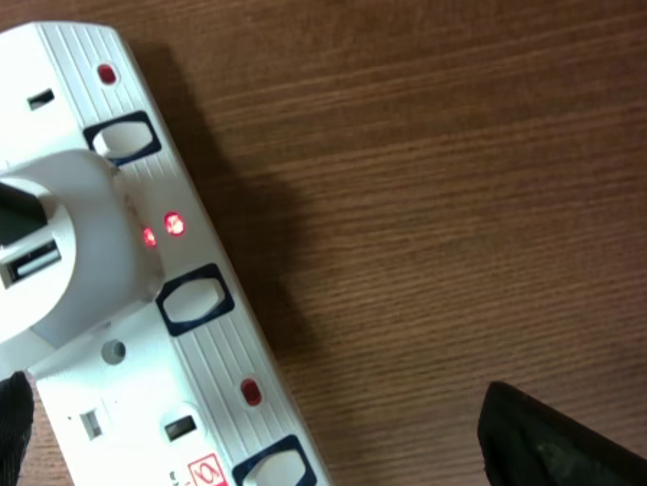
Turning the image 90 degrees counterclockwise, in which half would the switch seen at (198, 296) land, top or bottom?

Bottom

Pulling the switch to centre it in the picture: is the leading edge its left or right side?

Right

